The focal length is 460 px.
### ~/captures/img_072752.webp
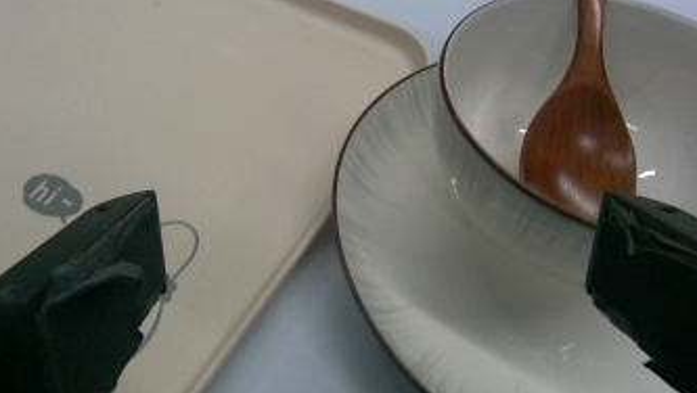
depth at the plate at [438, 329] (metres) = 0.169
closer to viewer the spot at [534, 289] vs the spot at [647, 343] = spot at [647, 343]
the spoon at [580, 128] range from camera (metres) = 0.170
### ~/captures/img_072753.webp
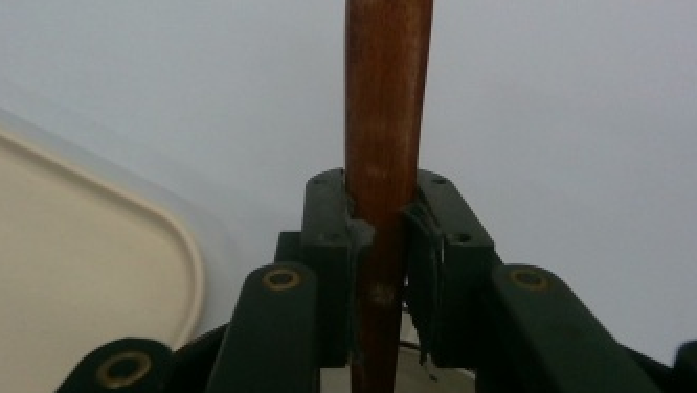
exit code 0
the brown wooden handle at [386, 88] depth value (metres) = 0.079
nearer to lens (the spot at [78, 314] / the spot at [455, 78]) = spot at [78, 314]
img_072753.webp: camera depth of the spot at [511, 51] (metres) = 0.222
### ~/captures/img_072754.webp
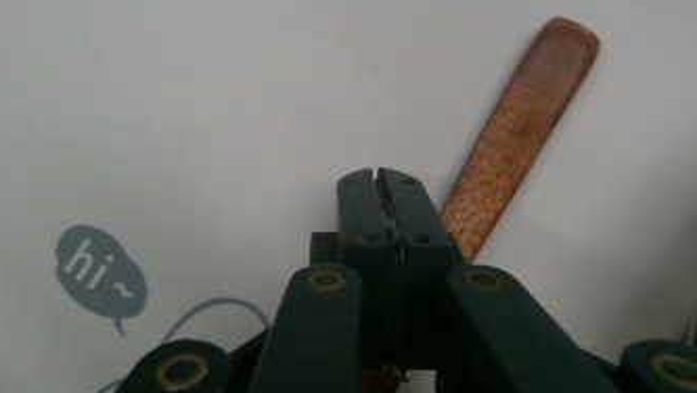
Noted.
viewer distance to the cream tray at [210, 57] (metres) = 0.135
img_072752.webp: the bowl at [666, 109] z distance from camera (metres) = 0.185
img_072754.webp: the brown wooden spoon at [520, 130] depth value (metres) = 0.118
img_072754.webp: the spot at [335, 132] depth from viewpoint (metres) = 0.125
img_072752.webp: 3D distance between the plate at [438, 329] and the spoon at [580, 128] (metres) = 0.091
